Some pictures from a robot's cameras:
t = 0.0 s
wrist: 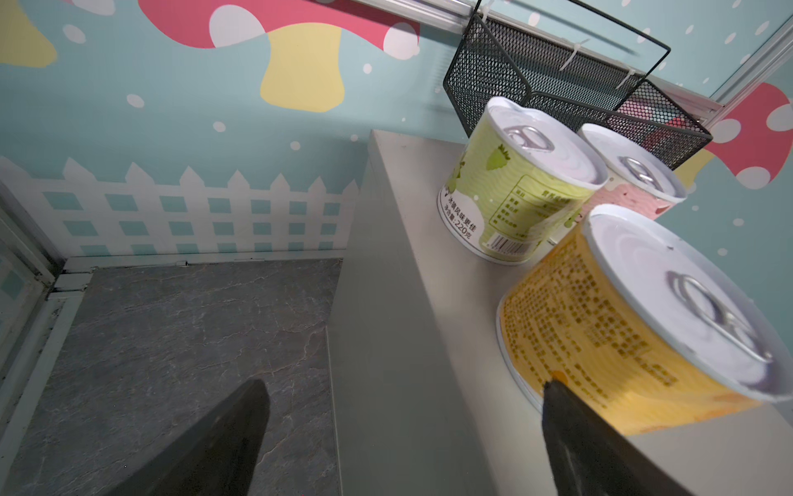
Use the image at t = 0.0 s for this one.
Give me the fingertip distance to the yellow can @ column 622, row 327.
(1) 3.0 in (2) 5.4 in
(1) 3.0 in
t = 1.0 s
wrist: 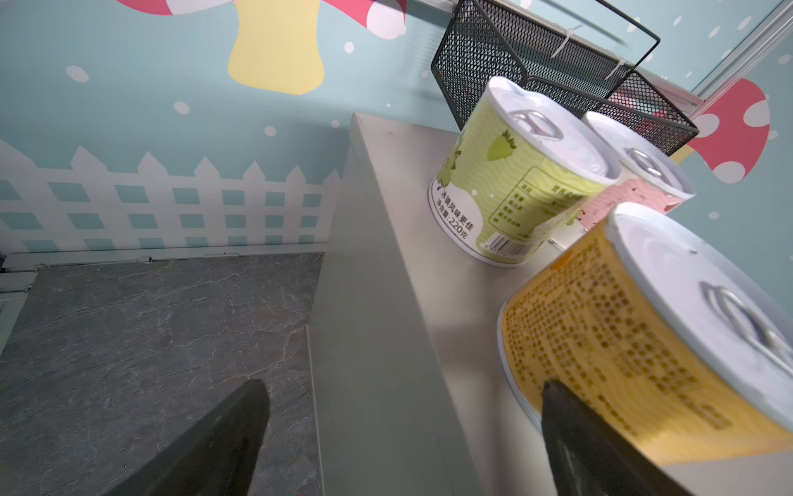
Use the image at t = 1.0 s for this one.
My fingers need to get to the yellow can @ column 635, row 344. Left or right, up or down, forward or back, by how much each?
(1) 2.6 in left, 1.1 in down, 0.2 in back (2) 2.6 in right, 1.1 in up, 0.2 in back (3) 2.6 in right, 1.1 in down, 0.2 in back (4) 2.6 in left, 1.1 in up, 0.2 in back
(2) 2.6 in right, 1.1 in up, 0.2 in back
